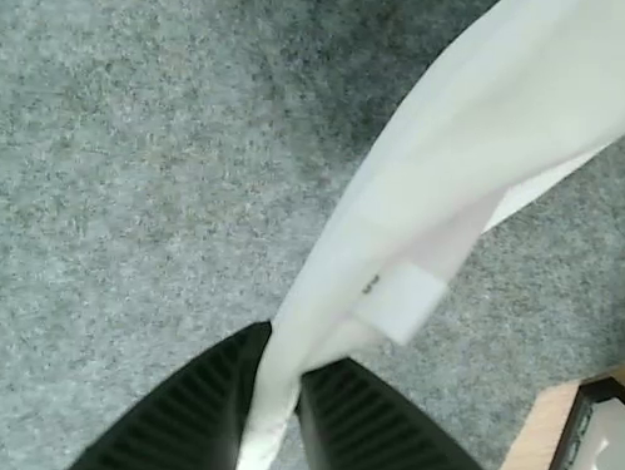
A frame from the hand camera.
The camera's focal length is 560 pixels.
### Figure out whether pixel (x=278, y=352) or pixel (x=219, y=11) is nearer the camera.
pixel (x=278, y=352)

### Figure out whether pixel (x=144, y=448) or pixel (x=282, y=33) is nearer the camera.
pixel (x=144, y=448)

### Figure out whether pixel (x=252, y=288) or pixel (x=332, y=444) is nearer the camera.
pixel (x=332, y=444)

